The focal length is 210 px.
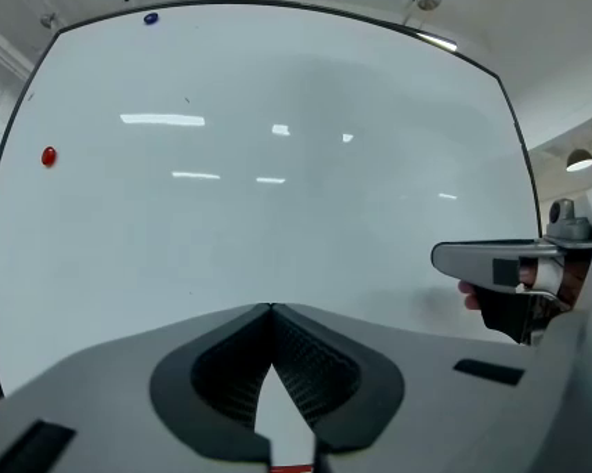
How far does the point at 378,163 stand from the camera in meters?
0.264

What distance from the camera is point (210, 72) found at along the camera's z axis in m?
0.223

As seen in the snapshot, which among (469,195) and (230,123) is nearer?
(230,123)

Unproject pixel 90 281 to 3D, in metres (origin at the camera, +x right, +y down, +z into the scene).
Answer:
(-0.250, 0.067, 0.192)

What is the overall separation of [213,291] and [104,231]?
156mm

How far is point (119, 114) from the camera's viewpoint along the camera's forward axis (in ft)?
0.647

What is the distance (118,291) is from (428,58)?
665 millimetres

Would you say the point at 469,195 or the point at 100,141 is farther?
the point at 469,195

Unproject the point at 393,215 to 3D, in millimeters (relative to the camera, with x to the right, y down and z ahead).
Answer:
(130, -26, 266)

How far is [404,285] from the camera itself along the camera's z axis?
0.266 meters

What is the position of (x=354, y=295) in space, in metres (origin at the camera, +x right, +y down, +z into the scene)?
(0.071, 0.072, 0.252)

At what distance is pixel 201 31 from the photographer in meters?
0.218

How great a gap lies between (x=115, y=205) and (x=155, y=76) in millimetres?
196

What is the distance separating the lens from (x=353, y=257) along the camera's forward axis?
25.3cm

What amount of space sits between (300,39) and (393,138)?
0.735 feet

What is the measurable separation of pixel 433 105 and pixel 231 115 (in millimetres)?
348

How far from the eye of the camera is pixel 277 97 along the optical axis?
24.0cm

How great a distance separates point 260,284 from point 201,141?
0.185 m

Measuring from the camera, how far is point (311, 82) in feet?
0.820

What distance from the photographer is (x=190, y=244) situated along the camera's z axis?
21.8cm
